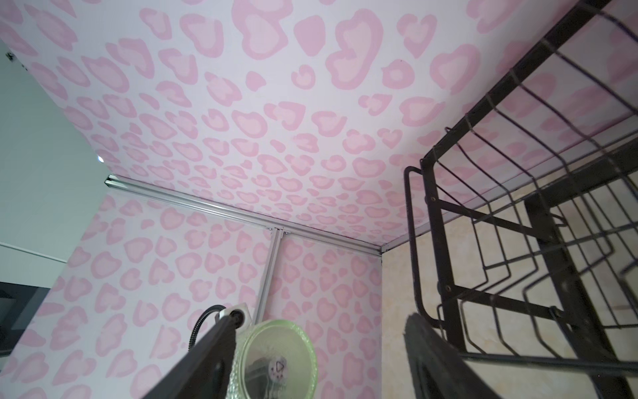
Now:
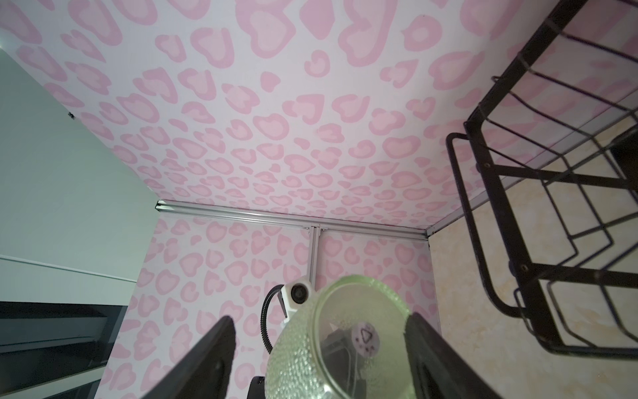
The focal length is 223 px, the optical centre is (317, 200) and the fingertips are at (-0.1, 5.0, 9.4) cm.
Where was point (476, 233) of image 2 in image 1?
[415, 256]
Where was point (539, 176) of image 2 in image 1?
[470, 215]
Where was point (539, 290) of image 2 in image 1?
[456, 307]
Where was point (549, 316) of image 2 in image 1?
[460, 328]
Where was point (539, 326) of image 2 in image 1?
[452, 336]
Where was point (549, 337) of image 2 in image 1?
[457, 346]
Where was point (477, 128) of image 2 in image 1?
[430, 166]
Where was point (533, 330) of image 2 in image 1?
[447, 339]
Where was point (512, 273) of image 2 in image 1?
[438, 292]
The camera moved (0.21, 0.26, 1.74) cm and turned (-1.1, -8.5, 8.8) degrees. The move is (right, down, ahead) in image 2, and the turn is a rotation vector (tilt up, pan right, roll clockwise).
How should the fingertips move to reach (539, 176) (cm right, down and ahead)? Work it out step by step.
Same point in image 1: (470, 215)
Lens distortion: small
With the camera's turn undone = (470, 215) rotated by (1.1, 8.5, -8.8) degrees = (525, 183)
Shift in x = 525 - 539 = -14 px
Pixels from centre = 525 - 317 = 208 px
Depth = (focal length × move right - pixels from centre × move ahead) / shift = (223 × 0.21 - 208 × 1.74) / (-14) = (46.83 - 361.92) / (-14) = -315.09 / (-14) = 22.5 cm
Right of the camera = (x - centre x) × depth / focal length = (539 - 317) × 22.5 / 223 = 22.4 cm
Down from the camera = (y - centre y) × depth / focal length = (176 - 200) × 22.5 / 223 = -2.4 cm
From the fingertips = (right, down, depth) - fingertips = (22.4, -2.4, 22.5) - (-0.1, 5.0, 9.4) = (22.5, -7.4, 13.1) cm
Between the fingers? no
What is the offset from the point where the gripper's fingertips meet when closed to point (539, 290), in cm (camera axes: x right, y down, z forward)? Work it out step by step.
Same point in image 1: (456, 307)
Lens distortion: small, but non-square pixels can throw off triangulation
Estimated depth ≈ 16.4 cm
Right of the camera ≈ 16.4 cm
Down from the camera ≈ 6.1 cm
From the fingertips = (right, down, depth) - fingertips = (16.4, 6.1, 16.4) - (-0.1, 5.0, 9.4) = (16.5, 1.1, 7.0) cm
Between the fingers? no
